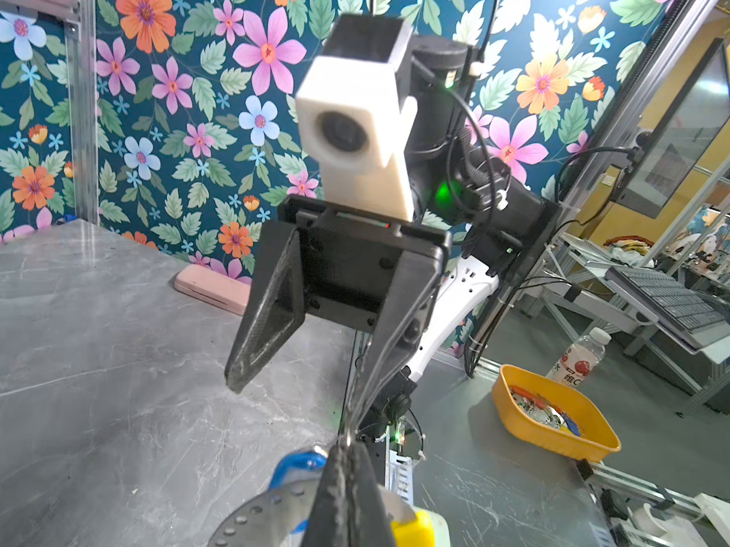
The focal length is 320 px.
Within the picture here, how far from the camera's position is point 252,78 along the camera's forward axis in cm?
64.0

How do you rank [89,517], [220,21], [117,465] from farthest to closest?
[220,21]
[117,465]
[89,517]

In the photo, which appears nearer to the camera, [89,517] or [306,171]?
[89,517]

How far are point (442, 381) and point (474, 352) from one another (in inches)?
4.90

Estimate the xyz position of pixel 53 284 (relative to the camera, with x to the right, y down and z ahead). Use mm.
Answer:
(-563, 18, 550)

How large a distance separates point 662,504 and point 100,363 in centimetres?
106.9

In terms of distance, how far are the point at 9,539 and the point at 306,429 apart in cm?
33.5

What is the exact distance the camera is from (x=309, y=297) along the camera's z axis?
0.674 feet

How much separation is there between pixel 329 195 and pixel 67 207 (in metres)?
0.872

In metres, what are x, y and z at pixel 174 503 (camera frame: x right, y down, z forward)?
(-0.228, 0.257, 0.366)

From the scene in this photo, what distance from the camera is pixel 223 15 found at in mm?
600

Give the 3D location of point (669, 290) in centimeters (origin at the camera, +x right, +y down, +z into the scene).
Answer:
(53.8, 2.9, 59.3)

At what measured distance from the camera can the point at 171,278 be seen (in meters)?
0.674

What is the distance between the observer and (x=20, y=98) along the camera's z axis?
564 mm

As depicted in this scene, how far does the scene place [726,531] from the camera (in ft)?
2.081

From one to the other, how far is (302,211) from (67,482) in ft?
1.385

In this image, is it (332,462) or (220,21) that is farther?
(220,21)

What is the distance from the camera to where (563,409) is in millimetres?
788

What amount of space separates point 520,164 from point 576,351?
47.0 cm

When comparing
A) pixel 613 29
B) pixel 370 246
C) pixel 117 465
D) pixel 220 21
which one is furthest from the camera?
pixel 220 21

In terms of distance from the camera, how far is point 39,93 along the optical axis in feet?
1.944

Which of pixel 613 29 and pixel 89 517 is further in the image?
pixel 613 29

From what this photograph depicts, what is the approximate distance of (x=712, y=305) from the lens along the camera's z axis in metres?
0.687
